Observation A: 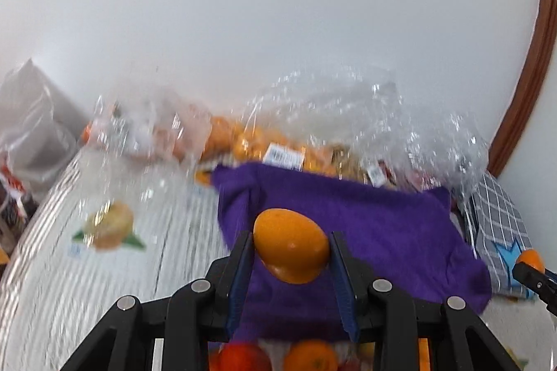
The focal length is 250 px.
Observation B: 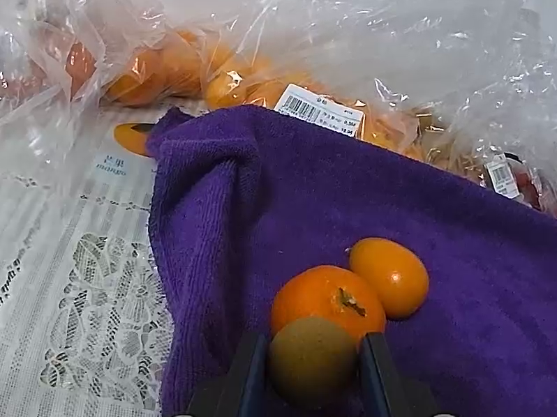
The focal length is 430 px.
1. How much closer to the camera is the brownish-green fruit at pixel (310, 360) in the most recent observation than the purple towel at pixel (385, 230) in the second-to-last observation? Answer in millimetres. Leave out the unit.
229
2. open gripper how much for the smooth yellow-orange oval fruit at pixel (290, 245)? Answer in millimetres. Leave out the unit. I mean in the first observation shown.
38
